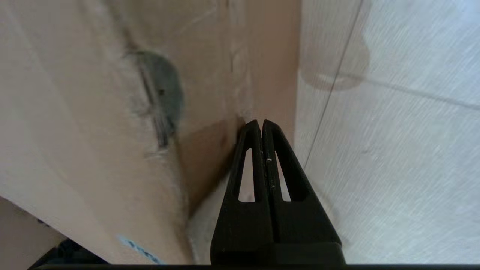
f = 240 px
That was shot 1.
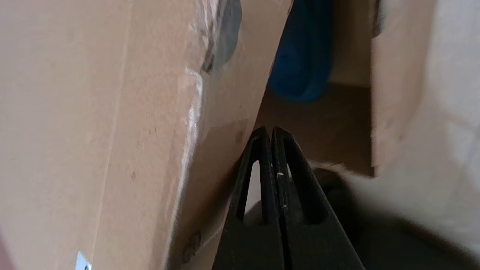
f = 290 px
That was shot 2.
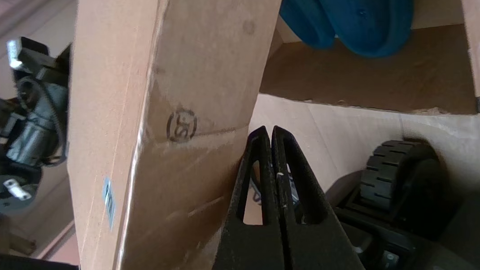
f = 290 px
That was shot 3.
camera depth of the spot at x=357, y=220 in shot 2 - 472 millimetres
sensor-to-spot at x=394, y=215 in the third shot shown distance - 402 millimetres
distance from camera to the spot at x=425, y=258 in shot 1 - 264 millimetres
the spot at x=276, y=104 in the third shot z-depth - 651 millimetres
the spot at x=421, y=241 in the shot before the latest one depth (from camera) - 437 millimetres
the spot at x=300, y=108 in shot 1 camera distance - 231 millimetres
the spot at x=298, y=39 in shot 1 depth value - 195 millimetres
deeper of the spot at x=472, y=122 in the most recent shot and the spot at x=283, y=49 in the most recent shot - the spot at x=283, y=49 in the most recent shot
